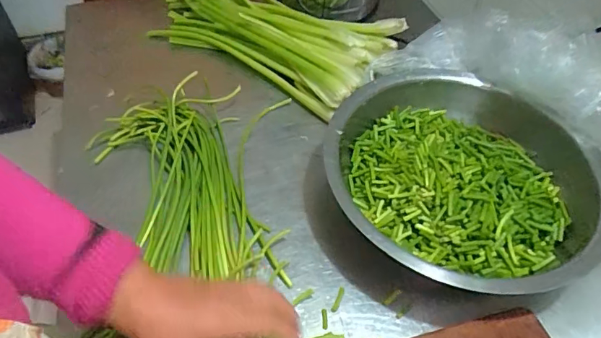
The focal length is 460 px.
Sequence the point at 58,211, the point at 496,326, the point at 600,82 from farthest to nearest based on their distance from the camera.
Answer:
the point at 600,82 → the point at 496,326 → the point at 58,211

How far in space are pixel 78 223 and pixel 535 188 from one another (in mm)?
591

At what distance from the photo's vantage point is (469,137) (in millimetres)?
724

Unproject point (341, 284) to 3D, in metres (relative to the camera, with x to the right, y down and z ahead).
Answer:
(0.052, 0.152, 0.620)

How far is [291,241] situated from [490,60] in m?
0.425

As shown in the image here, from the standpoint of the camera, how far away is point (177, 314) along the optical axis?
39.2cm

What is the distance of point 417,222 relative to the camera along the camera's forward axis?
0.624m

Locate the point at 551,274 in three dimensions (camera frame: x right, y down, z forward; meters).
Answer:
(0.273, 0.115, 0.531)

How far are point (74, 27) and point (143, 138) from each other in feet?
1.394

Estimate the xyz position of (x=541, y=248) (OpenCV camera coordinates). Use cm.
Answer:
(30.7, 10.1, 61.8)

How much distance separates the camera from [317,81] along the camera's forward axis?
84.2 centimetres

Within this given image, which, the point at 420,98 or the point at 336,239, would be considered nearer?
the point at 336,239

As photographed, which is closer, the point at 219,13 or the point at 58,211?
the point at 58,211

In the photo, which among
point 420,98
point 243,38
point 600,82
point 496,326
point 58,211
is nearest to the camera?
point 58,211

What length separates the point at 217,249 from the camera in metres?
0.638

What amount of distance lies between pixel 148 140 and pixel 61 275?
415mm

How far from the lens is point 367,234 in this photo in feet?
1.837

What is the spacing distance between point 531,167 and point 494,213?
0.132 m

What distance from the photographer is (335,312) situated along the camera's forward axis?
0.595 meters

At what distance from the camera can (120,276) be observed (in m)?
0.380

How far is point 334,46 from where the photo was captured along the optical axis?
832mm

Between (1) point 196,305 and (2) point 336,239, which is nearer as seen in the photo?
(1) point 196,305

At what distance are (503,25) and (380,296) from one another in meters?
0.432
